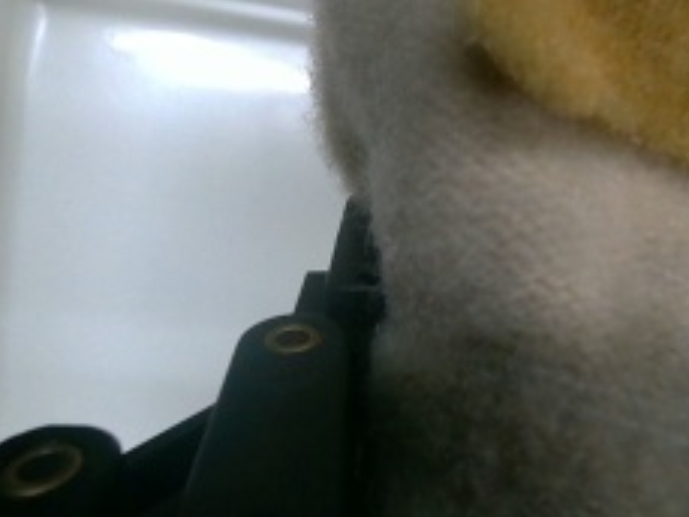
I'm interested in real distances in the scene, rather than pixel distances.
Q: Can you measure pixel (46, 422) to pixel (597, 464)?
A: About 221 mm
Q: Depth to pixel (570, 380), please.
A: About 58 mm
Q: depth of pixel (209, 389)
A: About 245 mm
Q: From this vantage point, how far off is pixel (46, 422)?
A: About 238 mm
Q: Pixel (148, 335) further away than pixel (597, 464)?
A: Yes
